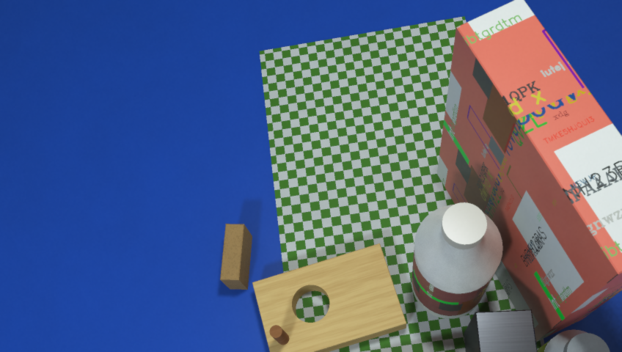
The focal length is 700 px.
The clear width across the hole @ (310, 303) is 3 cm.
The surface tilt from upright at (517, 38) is 90 deg.
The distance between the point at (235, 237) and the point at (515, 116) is 31 cm.
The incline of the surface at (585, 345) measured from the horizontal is 0 deg.
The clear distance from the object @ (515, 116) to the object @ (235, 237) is 19 cm.
